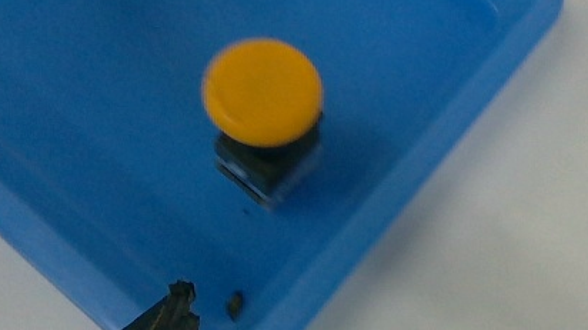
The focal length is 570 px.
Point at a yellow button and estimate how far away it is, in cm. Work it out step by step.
Location: (261, 85)
Opposite edges: (203, 92), (321, 92)
Size in pixels = 321 - 203 = 118 px
Physical size ~ 3.8 cm
Distance = focal length * physical size / size in pixels = 570 * 3.8 / 118 = 18.4 cm
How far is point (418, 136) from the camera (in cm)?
24.3
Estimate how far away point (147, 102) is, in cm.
25.8
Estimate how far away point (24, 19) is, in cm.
26.5
